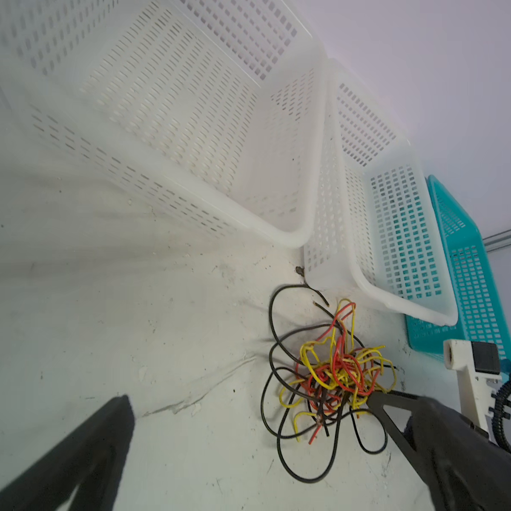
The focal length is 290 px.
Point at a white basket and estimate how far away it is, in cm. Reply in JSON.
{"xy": [387, 267], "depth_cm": 51.4}
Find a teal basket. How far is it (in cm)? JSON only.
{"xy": [480, 325], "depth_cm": 62.1}
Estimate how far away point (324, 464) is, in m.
0.317
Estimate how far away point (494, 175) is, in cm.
61.8
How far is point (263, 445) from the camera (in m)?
0.278
